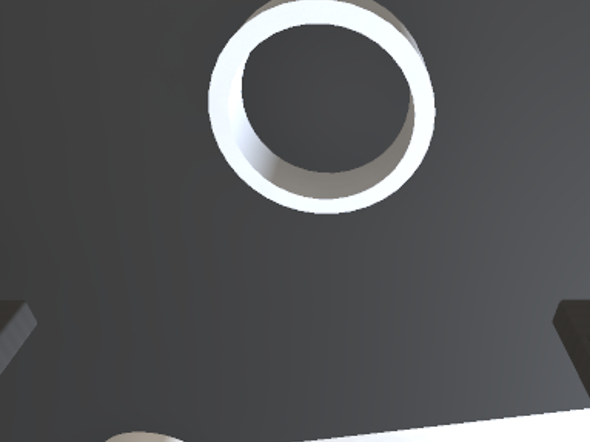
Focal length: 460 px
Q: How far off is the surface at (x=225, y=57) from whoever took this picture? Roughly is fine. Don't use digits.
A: eighteen centimetres
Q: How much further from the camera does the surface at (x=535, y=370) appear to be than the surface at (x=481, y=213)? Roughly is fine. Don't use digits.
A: seven centimetres
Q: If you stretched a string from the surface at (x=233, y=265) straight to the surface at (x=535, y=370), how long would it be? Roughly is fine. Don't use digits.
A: twenty-two centimetres
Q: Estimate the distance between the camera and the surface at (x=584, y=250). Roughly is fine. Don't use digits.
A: twenty-four centimetres
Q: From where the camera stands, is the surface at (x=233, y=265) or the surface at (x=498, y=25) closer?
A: the surface at (x=498, y=25)
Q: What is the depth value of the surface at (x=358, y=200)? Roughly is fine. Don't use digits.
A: twenty-one centimetres
